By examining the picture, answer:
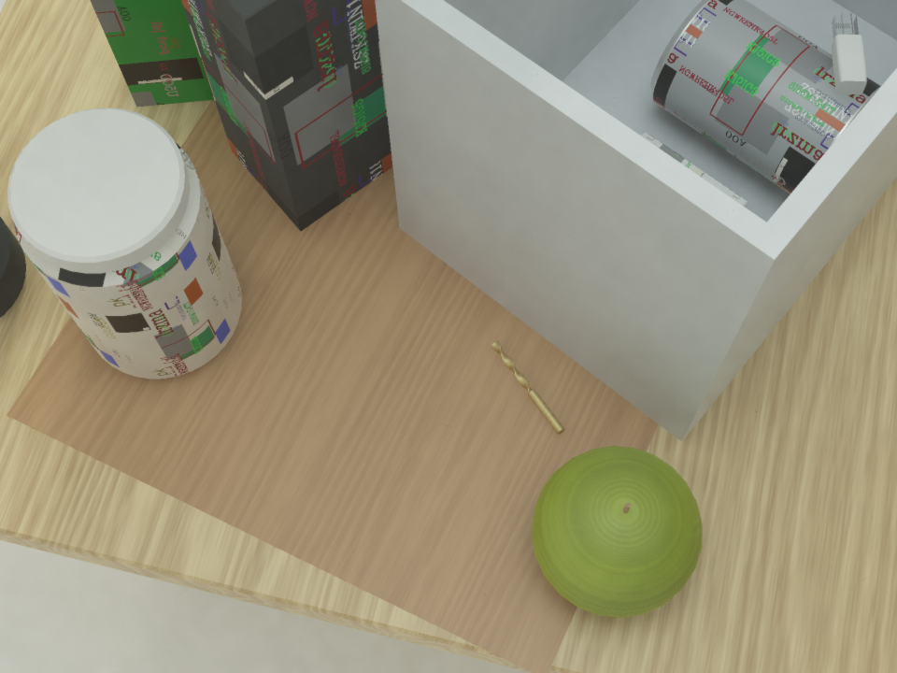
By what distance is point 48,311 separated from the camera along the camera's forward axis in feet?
2.319

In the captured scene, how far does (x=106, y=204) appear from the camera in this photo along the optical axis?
1.864ft

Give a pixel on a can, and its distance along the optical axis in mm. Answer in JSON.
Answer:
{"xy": [755, 89], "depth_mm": 674}

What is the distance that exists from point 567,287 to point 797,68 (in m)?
0.180

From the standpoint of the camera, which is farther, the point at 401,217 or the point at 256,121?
the point at 401,217

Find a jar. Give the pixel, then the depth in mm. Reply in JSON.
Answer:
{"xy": [126, 241], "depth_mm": 561}

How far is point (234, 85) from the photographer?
0.632 meters

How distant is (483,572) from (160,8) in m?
0.344

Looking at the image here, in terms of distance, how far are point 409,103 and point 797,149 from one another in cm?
22.1

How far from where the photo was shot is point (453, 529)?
0.655 metres

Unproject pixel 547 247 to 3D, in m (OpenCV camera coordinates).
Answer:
(0.047, -0.043, 0.602)

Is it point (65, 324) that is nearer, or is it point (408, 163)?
point (408, 163)

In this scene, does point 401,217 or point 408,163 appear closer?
point 408,163

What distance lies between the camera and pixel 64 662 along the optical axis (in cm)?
125.7

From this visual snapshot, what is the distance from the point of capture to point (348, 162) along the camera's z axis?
699 mm

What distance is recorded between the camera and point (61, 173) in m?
0.575

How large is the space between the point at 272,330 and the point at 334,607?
0.158 metres

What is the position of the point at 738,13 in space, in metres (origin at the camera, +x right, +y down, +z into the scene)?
(0.158, -0.176, 0.686)

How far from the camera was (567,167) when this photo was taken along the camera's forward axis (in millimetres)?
527
